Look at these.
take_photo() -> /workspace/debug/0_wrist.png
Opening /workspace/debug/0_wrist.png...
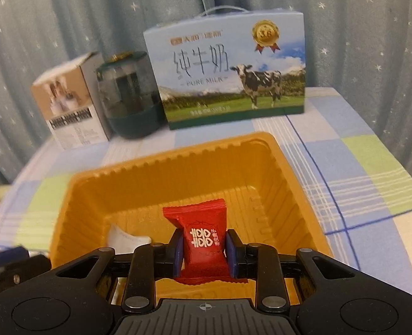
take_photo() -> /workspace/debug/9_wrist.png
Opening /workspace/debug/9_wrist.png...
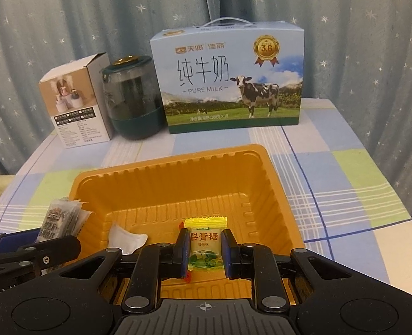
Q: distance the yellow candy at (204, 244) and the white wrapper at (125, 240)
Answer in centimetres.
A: 19.4
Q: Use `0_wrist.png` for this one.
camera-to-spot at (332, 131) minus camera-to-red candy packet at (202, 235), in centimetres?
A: 24.4
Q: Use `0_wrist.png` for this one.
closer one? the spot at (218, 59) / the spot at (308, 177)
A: spot at (308, 177)
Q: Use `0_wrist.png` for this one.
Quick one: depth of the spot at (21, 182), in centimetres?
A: 42.4
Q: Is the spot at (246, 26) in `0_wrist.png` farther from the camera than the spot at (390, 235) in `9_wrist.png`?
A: yes
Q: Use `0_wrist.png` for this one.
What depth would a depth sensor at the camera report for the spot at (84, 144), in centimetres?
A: 46.8
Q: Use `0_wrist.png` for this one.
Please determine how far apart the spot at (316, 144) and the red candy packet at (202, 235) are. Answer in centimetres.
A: 30.0
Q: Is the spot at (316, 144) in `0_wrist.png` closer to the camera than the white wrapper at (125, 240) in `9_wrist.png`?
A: no
